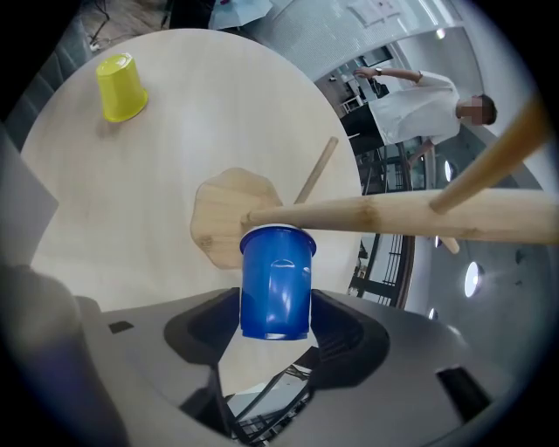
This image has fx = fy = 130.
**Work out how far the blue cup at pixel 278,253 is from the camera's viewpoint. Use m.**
0.093 meters.

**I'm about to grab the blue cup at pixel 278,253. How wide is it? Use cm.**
5.0 centimeters.

